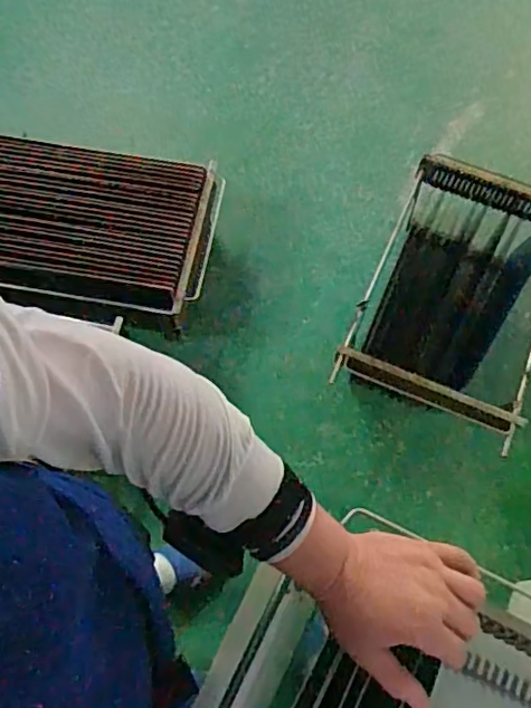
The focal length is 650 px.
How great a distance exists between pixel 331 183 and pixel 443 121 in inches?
15.96

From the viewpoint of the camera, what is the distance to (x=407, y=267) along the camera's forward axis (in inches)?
67.95

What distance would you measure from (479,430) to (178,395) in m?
1.253

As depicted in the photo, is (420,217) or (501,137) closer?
(420,217)

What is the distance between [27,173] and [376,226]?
935mm

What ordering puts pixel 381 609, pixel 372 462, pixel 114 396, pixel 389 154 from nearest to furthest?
1. pixel 114 396
2. pixel 381 609
3. pixel 372 462
4. pixel 389 154

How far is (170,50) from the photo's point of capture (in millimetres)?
2191

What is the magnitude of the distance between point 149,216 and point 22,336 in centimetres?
130.0

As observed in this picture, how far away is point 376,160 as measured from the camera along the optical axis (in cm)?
194.0

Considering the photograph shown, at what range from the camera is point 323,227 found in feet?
6.101

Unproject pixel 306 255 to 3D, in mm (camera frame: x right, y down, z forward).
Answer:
(116, -278, 1822)

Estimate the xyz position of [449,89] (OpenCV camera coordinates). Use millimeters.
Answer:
(572, -820, 2008)

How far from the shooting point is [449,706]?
0.937m

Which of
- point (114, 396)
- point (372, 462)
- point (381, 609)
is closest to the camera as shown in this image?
point (114, 396)

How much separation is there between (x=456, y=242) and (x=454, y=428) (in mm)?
489

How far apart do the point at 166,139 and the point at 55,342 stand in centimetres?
191.2

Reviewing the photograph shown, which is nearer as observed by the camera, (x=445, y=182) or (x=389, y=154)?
(x=445, y=182)

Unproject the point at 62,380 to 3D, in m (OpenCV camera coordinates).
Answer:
(-0.112, 0.014, 0.356)

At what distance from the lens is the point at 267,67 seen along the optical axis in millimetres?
2130

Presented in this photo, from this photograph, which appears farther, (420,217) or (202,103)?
(202,103)

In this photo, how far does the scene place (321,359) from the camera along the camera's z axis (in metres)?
1.669

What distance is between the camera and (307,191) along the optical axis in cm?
193.0

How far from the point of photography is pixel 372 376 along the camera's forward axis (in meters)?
1.443
